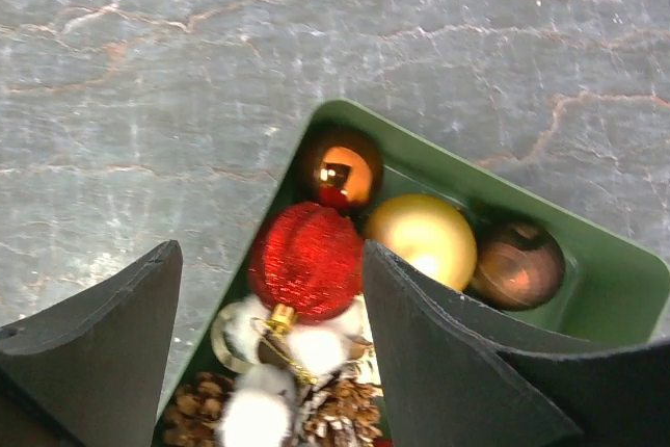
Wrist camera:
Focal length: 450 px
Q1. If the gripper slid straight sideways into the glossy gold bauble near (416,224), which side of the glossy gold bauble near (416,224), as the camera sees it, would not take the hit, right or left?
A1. Right.

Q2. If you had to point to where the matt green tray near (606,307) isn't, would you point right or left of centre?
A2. Left.

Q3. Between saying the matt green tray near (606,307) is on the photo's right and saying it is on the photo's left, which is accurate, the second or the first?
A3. The first.

